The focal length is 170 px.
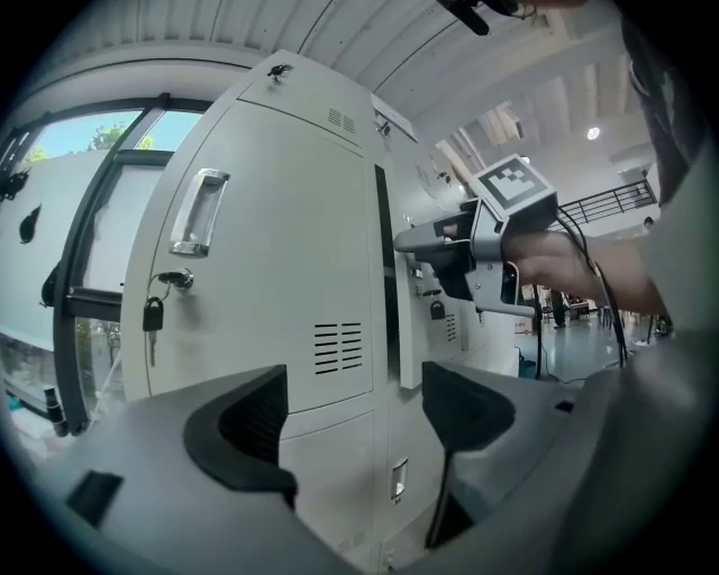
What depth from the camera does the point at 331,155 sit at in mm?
250

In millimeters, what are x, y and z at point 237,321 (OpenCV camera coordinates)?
(-117, 36, 144)

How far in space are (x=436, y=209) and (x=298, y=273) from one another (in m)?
0.45

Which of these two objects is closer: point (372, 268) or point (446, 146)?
point (372, 268)

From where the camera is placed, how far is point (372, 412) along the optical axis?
0.21 m

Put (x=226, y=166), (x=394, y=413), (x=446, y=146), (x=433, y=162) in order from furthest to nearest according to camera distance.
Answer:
(x=446, y=146) → (x=433, y=162) → (x=394, y=413) → (x=226, y=166)

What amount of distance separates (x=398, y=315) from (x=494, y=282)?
161mm

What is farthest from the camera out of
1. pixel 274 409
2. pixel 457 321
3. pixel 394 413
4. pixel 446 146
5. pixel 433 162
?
pixel 446 146

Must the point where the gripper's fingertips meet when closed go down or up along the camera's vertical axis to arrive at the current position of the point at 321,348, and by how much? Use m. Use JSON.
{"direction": "down", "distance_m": 0.022}

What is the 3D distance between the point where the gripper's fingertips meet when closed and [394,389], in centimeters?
18.7

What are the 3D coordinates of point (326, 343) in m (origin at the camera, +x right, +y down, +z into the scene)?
(-0.037, 0.070, 0.195)

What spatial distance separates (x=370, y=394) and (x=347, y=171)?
1.188ft

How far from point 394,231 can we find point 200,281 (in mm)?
289

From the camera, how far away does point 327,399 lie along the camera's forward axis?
182 millimetres

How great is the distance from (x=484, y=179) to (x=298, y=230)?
0.22 metres

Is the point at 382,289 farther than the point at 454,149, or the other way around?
the point at 454,149

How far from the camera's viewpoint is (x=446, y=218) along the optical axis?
0.550ft

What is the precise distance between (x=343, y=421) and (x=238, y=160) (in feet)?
1.20

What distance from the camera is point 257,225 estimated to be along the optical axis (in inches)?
6.65

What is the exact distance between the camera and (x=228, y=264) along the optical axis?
5.76 inches

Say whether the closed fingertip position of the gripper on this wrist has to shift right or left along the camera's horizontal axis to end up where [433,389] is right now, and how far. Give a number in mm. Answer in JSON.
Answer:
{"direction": "right", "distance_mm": 30}

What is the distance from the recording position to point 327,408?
179 millimetres

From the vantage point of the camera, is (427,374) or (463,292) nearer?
(427,374)

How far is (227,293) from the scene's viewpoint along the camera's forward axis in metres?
0.14

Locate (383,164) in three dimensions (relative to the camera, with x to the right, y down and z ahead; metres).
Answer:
(0.059, -0.274, 0.335)

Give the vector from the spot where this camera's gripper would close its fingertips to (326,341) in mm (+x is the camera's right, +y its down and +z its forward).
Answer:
(-45, 15, 86)

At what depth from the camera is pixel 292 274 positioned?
185 mm
